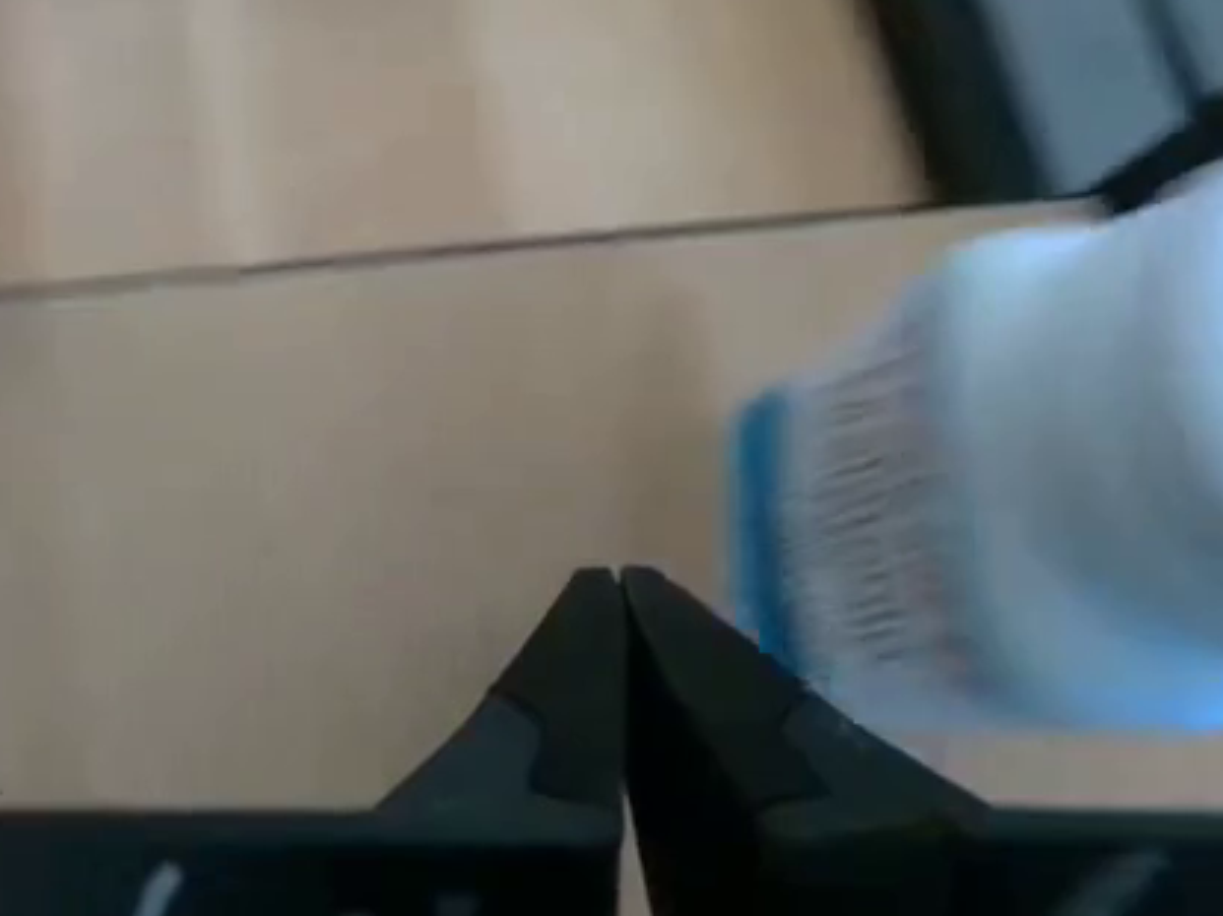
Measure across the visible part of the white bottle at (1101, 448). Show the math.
True span ≈ 4.5 cm
Edges: (1101, 226), (1101, 725)
Span in the image = 725 - 226 = 499 px
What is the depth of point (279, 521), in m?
0.13
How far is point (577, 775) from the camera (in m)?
0.07
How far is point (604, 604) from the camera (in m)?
0.10
